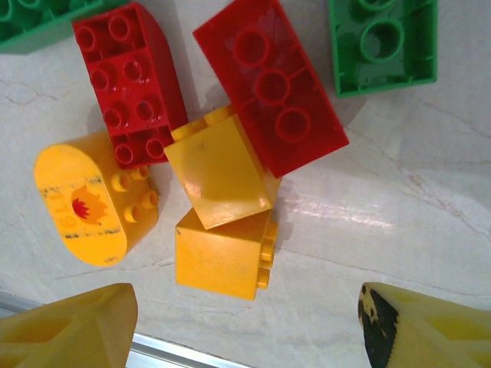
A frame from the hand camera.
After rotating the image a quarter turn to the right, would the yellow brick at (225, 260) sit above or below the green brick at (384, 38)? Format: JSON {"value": "above"}
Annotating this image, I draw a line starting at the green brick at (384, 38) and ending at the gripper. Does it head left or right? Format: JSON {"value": "left"}
